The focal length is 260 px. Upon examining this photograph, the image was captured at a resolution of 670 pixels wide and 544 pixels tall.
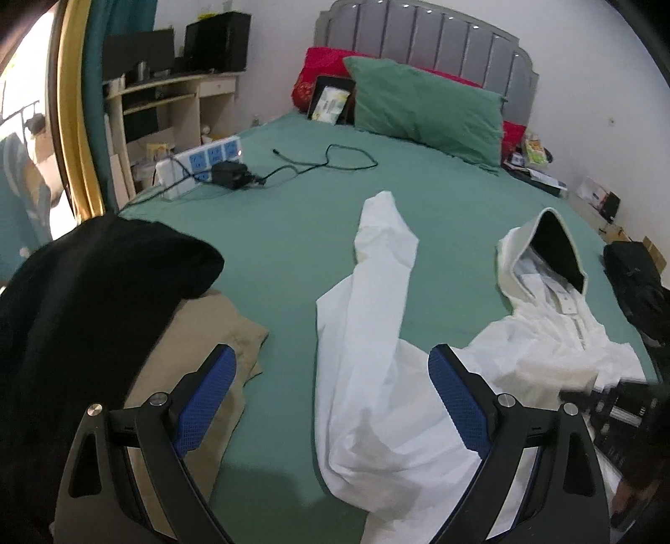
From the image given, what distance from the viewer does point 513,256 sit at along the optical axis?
29.9 cm

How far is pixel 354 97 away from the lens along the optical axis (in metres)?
0.885

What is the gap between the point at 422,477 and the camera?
0.123 metres

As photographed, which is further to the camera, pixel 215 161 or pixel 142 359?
pixel 215 161

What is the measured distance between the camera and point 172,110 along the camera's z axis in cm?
110.9

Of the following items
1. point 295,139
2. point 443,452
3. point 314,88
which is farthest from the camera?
point 314,88

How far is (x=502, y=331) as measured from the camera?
0.727 feet

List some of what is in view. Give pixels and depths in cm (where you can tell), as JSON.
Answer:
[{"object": "black garment", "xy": [96, 289]}, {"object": "green pillow", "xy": [431, 113], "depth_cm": 78.7}, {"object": "sleeve", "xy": [385, 234], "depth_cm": 32.2}, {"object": "power strip", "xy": [201, 161], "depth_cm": 39.3}, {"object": "black bag", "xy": [637, 276]}]

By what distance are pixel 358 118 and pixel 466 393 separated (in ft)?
3.537

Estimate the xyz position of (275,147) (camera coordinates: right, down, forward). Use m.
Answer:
(-0.150, -0.334, 0.615)

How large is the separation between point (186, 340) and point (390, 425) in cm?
14.7

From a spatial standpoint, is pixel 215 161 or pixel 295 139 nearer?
pixel 215 161

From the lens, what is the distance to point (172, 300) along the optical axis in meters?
0.145

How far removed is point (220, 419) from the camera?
0.457 feet

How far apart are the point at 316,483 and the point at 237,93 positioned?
1.957 m

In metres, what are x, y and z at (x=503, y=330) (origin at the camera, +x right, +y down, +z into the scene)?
(0.179, 0.060, 0.222)

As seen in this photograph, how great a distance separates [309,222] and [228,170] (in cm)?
18.8

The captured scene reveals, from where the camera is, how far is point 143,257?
137 mm
